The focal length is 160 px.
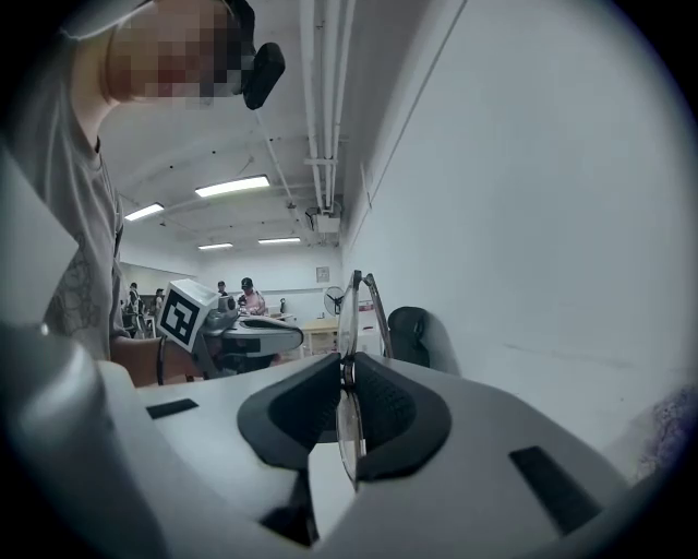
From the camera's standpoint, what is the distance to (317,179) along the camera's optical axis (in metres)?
1.992

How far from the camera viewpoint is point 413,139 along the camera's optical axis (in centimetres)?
67.5

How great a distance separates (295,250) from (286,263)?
513 mm

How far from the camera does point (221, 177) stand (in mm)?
2490

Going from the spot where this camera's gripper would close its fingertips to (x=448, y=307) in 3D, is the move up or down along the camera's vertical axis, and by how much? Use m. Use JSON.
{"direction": "down", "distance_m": 0.072}

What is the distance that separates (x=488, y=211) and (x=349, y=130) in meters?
2.473

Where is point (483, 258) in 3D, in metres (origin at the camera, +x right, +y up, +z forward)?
(0.406, 0.055, 0.419)

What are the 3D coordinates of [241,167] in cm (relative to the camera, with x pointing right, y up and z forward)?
(-199.3, 200.2, 239.0)

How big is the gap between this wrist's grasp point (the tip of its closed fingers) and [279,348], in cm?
13.9

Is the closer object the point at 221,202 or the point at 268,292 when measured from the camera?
the point at 221,202

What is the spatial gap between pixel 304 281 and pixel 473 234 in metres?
5.149

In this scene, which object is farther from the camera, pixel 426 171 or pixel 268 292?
pixel 268 292

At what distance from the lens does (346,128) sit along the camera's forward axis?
1.874 meters

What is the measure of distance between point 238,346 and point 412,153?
3.375 ft

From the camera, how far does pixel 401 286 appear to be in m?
1.056

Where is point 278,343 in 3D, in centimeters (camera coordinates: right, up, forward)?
(-9.6, -9.0, 20.3)

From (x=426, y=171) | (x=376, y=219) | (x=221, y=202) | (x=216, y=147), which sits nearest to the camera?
(x=426, y=171)

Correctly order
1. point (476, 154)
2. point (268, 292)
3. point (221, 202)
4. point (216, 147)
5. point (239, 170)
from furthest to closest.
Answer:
point (268, 292), point (221, 202), point (239, 170), point (216, 147), point (476, 154)

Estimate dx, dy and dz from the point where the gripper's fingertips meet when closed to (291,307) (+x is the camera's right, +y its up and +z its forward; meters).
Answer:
(-1.894, -0.961, 5.071)

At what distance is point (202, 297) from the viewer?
0.578 feet

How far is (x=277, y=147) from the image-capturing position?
6.981 feet

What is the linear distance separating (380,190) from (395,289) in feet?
2.767

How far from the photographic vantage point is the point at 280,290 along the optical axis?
16.853ft

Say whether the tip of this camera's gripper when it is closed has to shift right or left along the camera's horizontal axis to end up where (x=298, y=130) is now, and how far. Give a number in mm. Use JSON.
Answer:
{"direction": "left", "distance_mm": 746}

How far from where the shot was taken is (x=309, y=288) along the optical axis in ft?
17.187

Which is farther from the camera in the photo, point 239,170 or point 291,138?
point 239,170

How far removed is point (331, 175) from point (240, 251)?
463.5 cm
